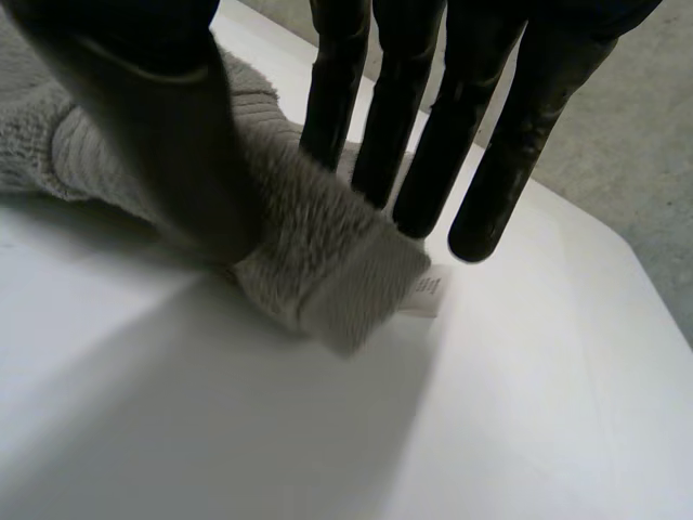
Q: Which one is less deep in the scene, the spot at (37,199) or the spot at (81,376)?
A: spot at (81,376)
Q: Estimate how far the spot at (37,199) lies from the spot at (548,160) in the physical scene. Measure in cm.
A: 62.6
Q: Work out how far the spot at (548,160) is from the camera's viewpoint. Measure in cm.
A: 61.8
